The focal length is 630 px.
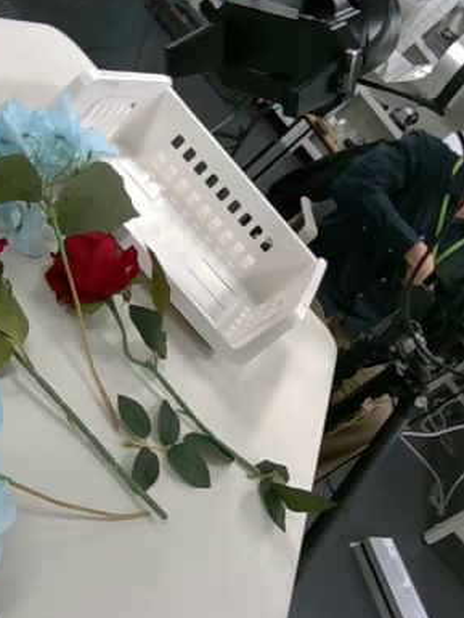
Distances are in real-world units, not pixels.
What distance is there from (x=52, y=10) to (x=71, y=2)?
32.8 centimetres

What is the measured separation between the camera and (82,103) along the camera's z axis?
74.1 centimetres

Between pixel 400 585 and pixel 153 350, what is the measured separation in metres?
1.849

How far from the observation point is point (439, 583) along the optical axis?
2.535 m

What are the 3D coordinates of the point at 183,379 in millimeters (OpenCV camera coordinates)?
(-52, 78, 699)

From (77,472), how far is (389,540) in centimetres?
204.6

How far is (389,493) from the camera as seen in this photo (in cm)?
273.0

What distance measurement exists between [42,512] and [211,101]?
4.092 meters

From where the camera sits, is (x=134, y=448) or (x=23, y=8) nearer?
(x=134, y=448)

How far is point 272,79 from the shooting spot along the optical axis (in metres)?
0.455

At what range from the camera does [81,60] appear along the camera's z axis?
1.066 metres

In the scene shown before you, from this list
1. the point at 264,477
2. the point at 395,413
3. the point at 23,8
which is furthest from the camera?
the point at 23,8

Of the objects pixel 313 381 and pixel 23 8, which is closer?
pixel 313 381

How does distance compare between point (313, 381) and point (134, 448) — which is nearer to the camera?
point (134, 448)

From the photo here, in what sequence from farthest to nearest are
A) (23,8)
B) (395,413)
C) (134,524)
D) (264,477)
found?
(23,8) → (395,413) → (264,477) → (134,524)

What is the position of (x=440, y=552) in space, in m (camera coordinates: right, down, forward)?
(0.932, 1.095, 2.731)

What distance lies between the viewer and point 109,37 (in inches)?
143.55

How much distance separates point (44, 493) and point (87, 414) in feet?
0.314

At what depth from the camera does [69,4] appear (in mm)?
3476

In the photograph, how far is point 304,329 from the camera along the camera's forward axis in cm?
105.7

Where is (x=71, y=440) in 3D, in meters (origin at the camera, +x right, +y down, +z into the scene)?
(-0.129, 0.107, 0.518)

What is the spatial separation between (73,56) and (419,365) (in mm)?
826

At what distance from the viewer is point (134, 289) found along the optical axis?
735mm
